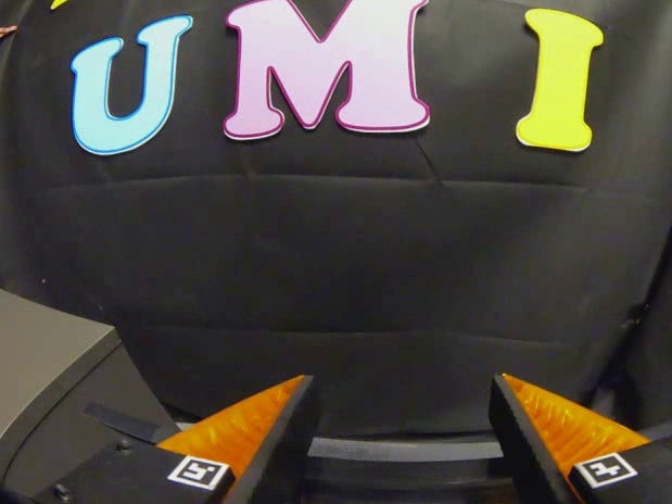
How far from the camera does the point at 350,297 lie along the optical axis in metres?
0.68

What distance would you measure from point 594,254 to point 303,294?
1.935 ft

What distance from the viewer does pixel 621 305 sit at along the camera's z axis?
1.946ft

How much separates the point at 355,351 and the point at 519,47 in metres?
0.75

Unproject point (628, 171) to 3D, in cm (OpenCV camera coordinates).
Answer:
(54.8, -18.3, 49.5)

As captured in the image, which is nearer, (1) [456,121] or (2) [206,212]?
(1) [456,121]

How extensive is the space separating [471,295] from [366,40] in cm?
56.8

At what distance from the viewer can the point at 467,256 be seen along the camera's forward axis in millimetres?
614

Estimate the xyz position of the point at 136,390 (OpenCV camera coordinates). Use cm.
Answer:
(-18.5, 13.7, 25.8)

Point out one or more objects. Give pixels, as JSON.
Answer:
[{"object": "top-loading washing machine", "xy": [400, 478]}]

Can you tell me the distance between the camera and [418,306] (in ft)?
2.18

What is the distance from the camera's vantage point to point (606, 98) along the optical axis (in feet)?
1.48

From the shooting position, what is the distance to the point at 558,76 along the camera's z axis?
45.9 cm

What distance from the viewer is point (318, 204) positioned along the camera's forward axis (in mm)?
622

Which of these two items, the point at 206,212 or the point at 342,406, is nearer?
the point at 206,212

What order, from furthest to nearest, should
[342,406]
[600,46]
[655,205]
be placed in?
[342,406]
[655,205]
[600,46]

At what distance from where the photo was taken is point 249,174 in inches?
24.48

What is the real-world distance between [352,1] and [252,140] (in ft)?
1.10
